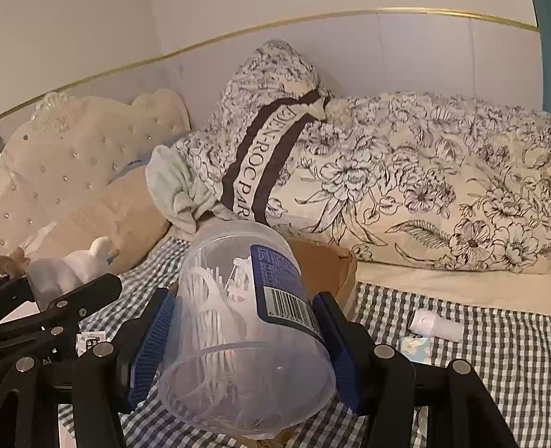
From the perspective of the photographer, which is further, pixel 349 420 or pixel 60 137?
pixel 60 137

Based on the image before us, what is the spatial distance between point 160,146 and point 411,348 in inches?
34.62

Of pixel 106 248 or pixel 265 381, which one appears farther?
pixel 106 248

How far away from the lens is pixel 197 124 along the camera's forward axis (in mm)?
1709

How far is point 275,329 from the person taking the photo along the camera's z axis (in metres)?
0.08

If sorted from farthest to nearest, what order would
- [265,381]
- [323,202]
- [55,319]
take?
[323,202] > [55,319] > [265,381]

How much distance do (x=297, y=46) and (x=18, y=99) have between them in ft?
4.55

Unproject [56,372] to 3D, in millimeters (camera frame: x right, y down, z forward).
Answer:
(-64, 46, 57)

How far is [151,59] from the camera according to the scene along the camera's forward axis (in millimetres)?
1464

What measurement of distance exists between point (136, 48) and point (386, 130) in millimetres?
1590

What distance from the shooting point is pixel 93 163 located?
119.2cm

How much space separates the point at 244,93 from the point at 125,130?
0.87 meters

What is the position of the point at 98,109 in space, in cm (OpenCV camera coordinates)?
(-91.0, -60.9, 118.8)

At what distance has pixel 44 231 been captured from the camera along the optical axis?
894mm

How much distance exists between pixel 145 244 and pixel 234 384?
729 mm

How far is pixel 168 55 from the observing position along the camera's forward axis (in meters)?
1.51

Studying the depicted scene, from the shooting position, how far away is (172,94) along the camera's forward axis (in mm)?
1578

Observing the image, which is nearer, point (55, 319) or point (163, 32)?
point (55, 319)

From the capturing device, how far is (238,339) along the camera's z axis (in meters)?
0.08

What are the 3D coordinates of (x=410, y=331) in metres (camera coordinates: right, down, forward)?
(0.237, 0.183, 0.424)

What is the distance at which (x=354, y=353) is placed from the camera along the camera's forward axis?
3.04 inches

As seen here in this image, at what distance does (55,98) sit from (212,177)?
108.0 cm

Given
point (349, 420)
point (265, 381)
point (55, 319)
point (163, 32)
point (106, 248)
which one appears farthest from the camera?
point (163, 32)
